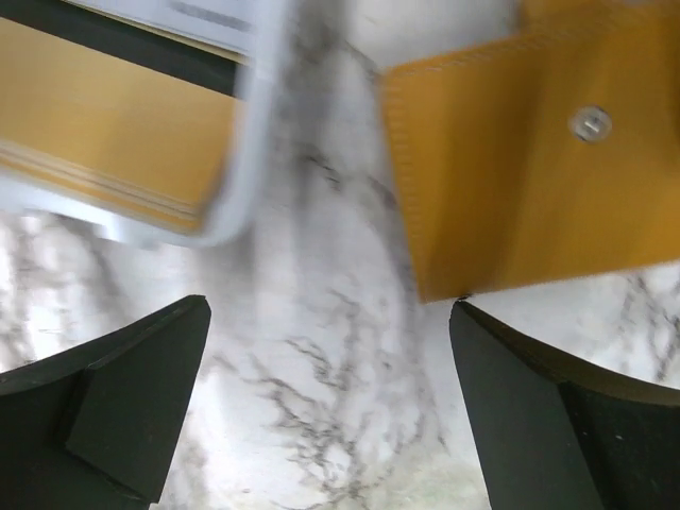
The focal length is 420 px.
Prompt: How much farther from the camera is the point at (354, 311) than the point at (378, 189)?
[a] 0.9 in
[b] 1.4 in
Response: [a]

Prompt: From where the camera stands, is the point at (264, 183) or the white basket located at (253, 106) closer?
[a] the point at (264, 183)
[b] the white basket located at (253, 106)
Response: [b]

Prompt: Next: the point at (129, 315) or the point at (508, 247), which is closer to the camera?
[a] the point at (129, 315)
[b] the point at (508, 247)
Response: [b]

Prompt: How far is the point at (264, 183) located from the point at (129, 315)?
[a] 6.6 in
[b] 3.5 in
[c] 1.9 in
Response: [b]

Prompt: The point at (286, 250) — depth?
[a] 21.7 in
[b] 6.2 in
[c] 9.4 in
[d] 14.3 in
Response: [b]

